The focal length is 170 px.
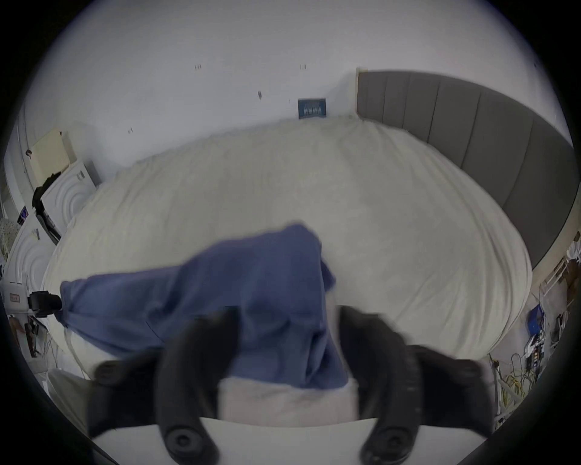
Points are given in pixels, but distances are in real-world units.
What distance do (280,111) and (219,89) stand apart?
0.412 m

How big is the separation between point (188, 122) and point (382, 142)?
1.109m

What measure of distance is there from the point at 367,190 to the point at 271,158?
0.878 feet

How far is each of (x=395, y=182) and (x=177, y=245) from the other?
17.66 inches

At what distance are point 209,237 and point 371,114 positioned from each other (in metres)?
0.909

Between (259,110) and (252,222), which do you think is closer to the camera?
(252,222)

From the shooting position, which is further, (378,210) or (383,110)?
(383,110)

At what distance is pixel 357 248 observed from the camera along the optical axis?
0.755ft

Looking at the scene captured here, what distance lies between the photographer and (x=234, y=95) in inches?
30.59

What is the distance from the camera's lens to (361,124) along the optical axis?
0.622m

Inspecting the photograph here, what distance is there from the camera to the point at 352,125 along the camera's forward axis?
62.6 cm

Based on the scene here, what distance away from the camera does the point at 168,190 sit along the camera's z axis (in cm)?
39.7

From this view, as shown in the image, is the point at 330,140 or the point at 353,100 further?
the point at 353,100

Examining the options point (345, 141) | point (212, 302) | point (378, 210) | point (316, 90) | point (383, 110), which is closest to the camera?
point (212, 302)

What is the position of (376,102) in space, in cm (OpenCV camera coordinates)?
(41.1, -62.6, 59.7)

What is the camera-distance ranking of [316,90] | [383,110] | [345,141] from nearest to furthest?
[345,141] → [383,110] → [316,90]

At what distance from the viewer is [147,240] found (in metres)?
0.280

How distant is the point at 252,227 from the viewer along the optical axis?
10.90 inches

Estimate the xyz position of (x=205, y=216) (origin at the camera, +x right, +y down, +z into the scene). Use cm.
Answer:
(-16.4, -3.1, 30.6)

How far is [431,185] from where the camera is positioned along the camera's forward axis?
29.2cm

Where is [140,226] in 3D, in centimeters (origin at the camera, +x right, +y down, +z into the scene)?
(-36.0, -1.5, 30.9)

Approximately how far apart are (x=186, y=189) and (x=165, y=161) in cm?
45.3

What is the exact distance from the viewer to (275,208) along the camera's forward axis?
302 mm
